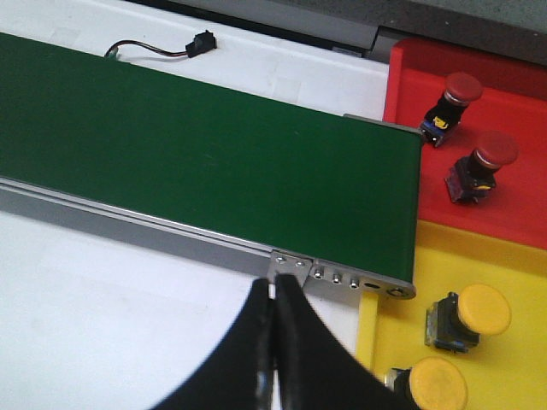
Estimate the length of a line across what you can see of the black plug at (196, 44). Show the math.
Actual span ~ 3.9 cm
Edges: (186, 49), (215, 37)
Apparent span = sqrt((215 - 186)**2 + (49 - 37)**2) = 31 px
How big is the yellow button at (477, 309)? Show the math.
Actual span ~ 3.7 cm
Edges: (457, 309), (509, 309)
Apparent span = 509 - 457 = 52 px
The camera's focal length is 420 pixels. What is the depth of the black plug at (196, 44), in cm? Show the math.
Distance = focal length * actual span / apparent span = 420 * 3.9 / 31 = 52.8 cm
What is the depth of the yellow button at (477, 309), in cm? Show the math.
Distance = focal length * actual span / apparent span = 420 * 3.7 / 52 = 29.9 cm
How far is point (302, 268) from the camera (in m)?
0.334
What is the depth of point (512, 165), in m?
0.473
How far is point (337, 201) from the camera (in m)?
0.352
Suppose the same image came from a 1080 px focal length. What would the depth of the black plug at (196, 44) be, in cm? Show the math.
Distance = focal length * actual span / apparent span = 1080 * 3.9 / 31 = 135.9 cm
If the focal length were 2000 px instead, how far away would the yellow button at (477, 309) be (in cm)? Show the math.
Distance = focal length * actual span / apparent span = 2000 * 3.7 / 52 = 142.3 cm
